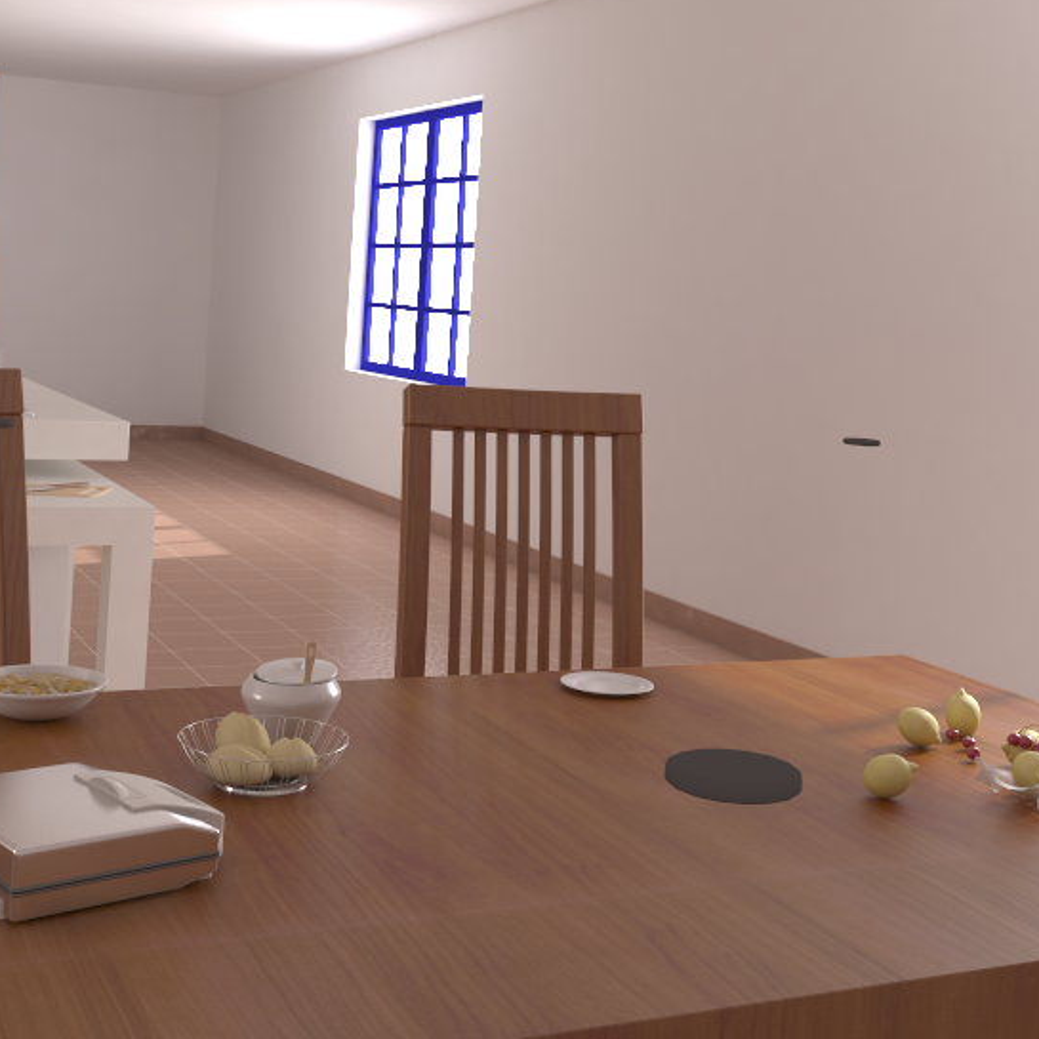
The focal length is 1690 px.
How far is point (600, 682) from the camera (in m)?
1.952
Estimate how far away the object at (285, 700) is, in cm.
164.6
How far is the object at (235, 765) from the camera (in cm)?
148.4
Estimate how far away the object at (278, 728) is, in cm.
150.7
